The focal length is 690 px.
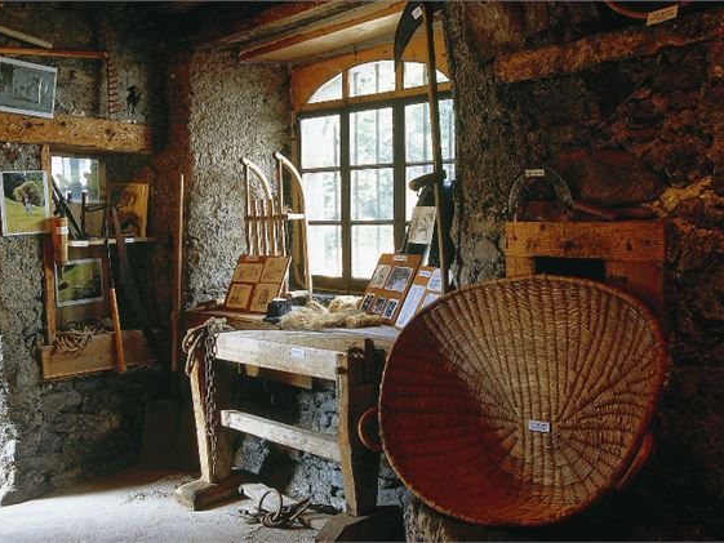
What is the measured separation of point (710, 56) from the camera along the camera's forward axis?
1.85 meters

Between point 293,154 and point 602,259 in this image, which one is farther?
point 293,154

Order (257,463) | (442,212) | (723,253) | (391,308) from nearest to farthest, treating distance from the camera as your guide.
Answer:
1. (723,253)
2. (442,212)
3. (391,308)
4. (257,463)

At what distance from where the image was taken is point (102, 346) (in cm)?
394

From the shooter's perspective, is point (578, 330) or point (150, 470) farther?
point (150, 470)

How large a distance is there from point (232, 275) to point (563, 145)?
2475 mm

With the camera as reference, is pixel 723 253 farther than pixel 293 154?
No

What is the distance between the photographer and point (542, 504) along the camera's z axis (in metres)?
1.91

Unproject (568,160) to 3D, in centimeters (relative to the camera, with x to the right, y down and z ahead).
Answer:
(65, -35, 218)

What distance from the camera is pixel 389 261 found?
3.41 m

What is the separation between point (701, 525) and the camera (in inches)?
71.6

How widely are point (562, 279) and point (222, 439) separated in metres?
2.18

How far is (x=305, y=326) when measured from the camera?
332 centimetres

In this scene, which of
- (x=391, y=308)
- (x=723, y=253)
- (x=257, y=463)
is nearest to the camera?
(x=723, y=253)

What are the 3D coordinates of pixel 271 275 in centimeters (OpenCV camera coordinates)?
(-50, 2, 378)

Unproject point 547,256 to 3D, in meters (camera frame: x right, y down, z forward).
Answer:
(0.60, -0.05, 2.22)

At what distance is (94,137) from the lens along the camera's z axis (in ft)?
12.6

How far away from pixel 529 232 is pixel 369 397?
39.1 inches

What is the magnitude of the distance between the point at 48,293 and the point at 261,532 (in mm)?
1743

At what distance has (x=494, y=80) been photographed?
2334 mm

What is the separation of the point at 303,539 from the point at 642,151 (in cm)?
215

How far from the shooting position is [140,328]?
13.7 feet

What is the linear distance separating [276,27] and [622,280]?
2.42 metres
